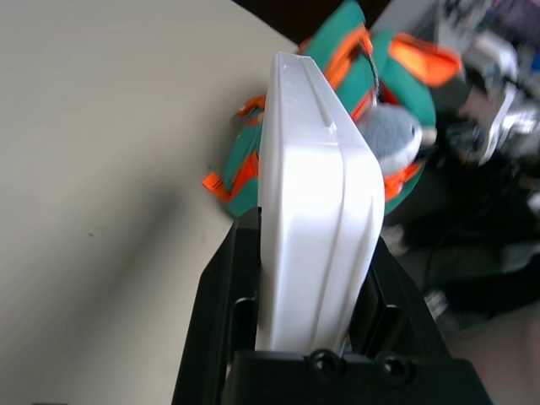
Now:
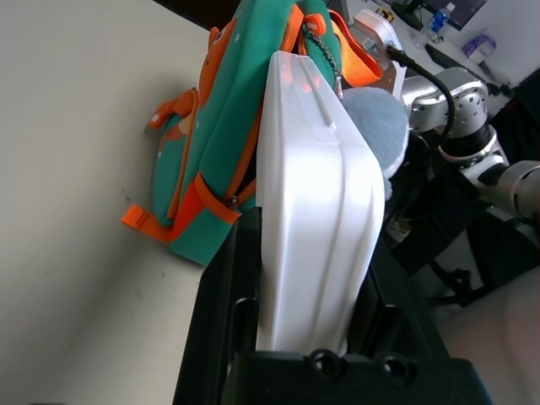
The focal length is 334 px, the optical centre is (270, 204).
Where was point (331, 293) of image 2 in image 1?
moved
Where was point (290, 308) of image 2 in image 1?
moved
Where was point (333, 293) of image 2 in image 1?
moved
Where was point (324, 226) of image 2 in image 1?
moved
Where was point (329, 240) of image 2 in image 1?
moved
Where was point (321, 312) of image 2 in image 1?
moved
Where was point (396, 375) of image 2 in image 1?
on the gripper
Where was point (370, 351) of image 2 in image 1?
on the gripper
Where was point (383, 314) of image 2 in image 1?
on the gripper
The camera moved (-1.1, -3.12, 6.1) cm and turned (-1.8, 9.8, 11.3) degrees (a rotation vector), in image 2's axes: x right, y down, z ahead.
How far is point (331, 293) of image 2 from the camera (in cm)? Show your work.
Same point in image 1: it moved, so can't triangulate
Depth by eye ≈ 8.9 cm
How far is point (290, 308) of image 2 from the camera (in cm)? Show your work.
Same point in image 1: it moved, so can't triangulate
Depth by eye ≈ 9.0 cm
